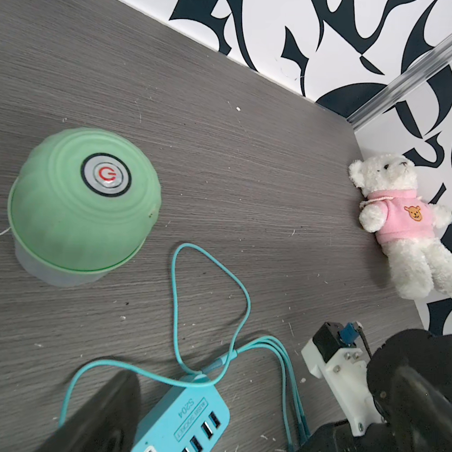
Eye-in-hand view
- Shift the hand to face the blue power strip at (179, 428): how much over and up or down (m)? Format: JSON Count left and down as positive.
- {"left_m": 0.06, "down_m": 0.16}
